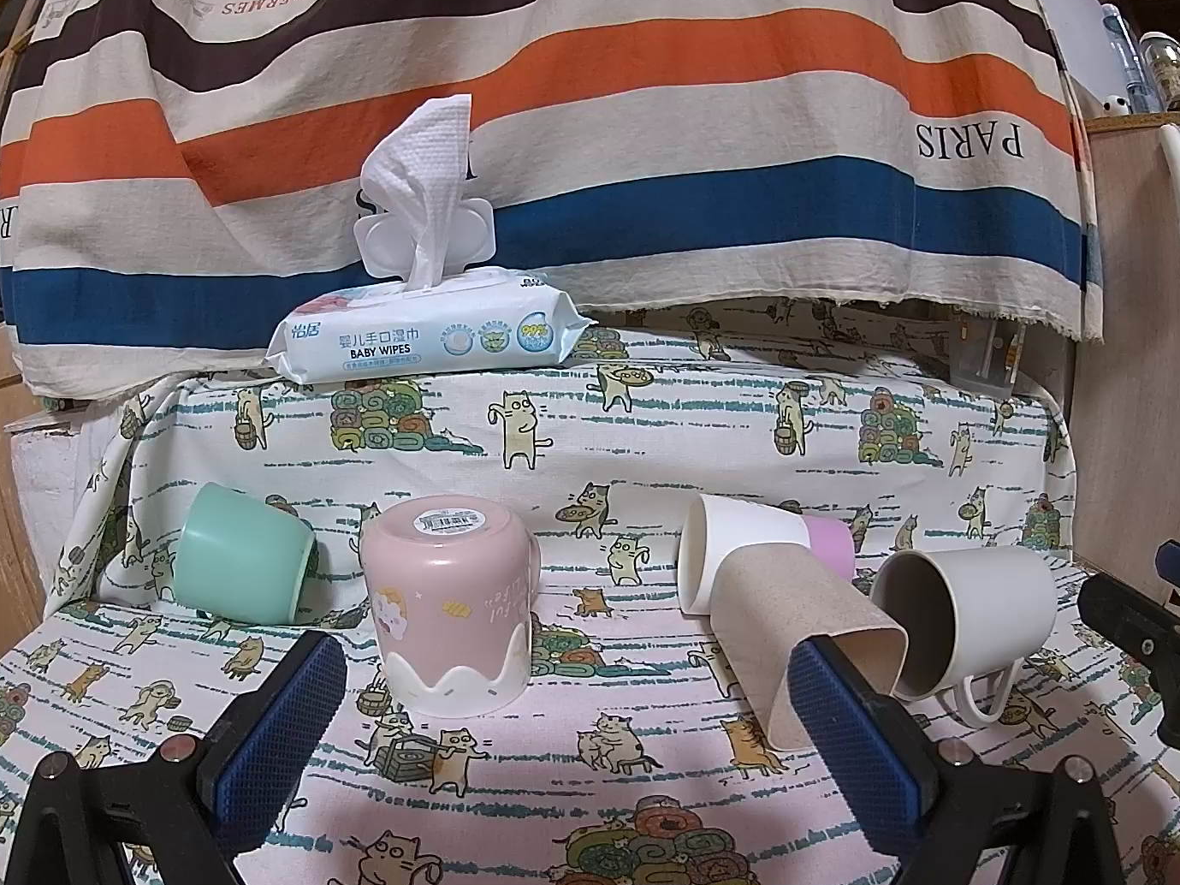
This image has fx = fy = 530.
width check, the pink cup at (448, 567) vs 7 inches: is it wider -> no
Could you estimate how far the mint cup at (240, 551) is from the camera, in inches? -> 11.6
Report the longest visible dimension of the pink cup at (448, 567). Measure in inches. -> 4.5
